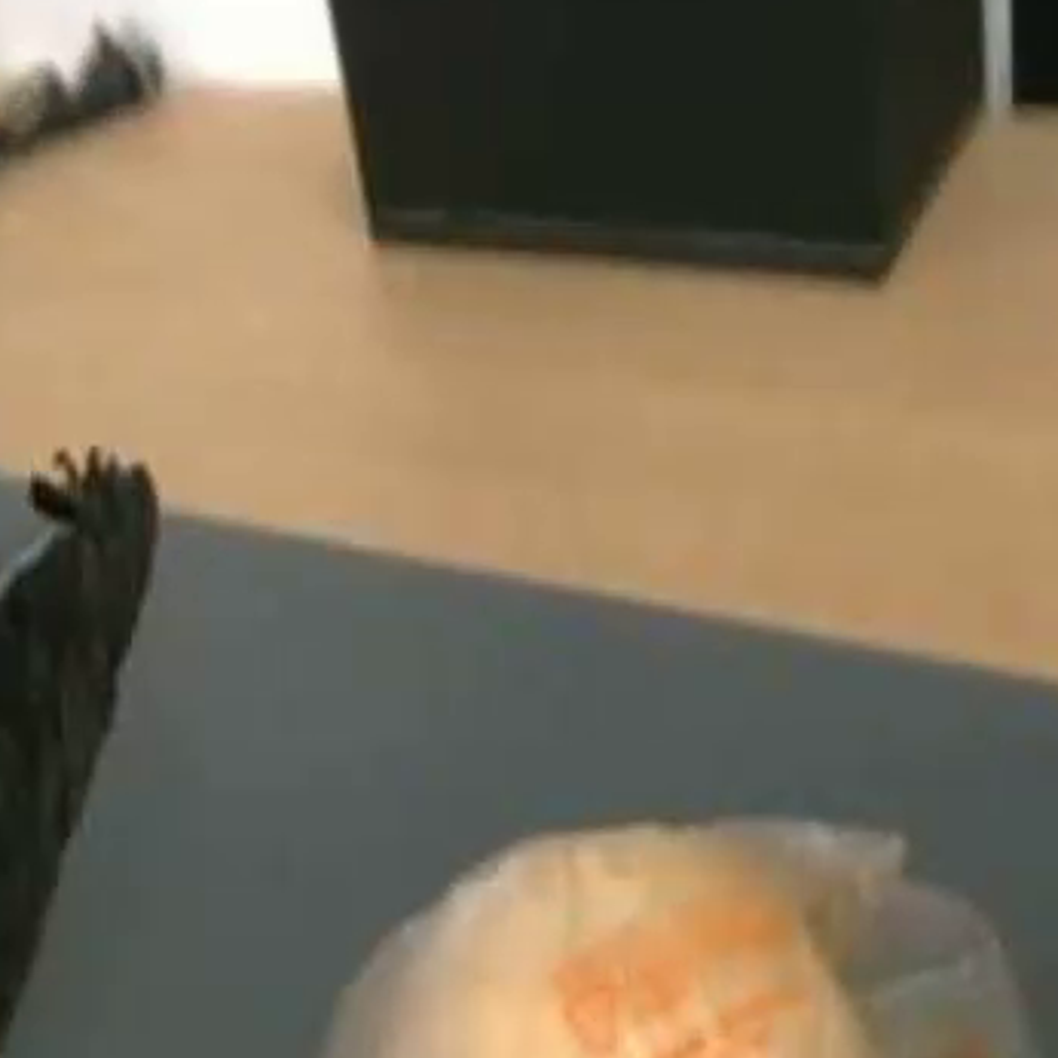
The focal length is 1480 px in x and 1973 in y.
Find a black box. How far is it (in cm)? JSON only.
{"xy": [671, 25], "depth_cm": 47.0}
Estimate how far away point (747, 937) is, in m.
0.219
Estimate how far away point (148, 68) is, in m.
0.753
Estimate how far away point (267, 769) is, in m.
0.352
